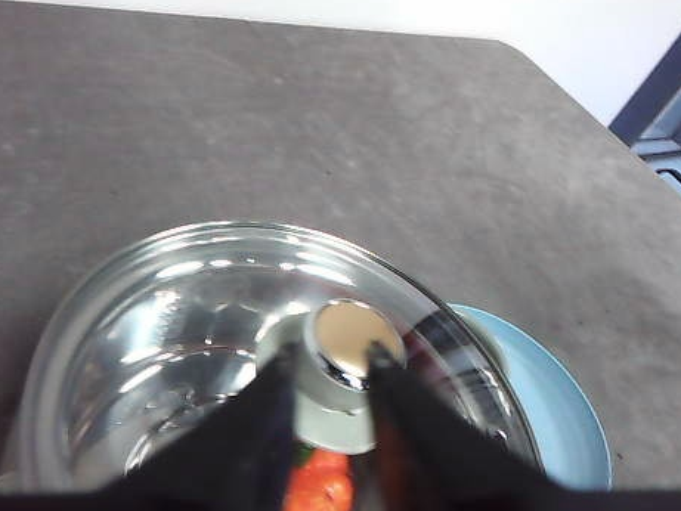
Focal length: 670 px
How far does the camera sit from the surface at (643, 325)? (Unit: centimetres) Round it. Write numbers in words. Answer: Seventy centimetres.
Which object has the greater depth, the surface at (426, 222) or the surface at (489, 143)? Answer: The surface at (489, 143).
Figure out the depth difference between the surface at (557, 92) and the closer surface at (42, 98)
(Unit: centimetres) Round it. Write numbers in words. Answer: Forty-five centimetres.
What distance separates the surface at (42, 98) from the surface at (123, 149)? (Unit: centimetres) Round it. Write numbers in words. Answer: Nine centimetres.
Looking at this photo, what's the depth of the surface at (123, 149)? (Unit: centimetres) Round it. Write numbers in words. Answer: Fifty-nine centimetres.
